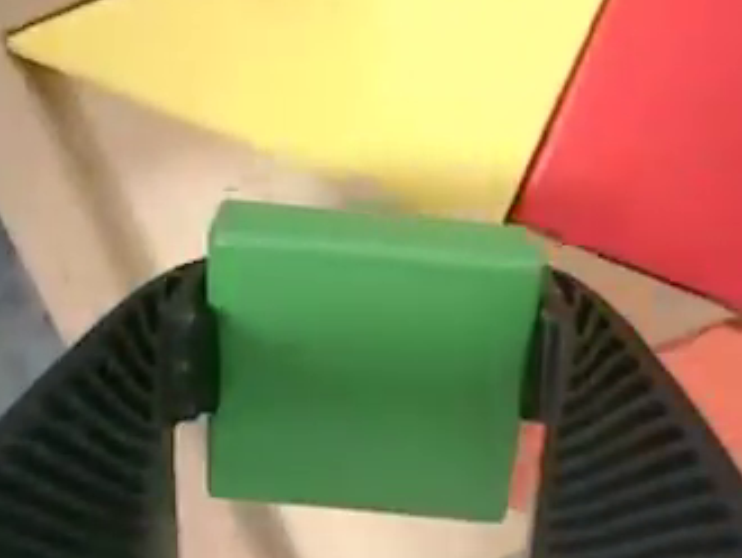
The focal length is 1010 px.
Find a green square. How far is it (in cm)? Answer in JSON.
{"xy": [374, 334], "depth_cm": 11.5}
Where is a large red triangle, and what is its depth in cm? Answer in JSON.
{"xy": [700, 158], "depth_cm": 13.9}
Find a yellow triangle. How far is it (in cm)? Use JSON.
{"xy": [394, 37], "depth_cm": 13.2}
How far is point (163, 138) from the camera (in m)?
0.139
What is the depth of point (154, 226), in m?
0.141
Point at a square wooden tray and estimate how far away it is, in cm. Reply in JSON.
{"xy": [104, 192], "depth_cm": 13.9}
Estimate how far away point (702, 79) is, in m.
0.138
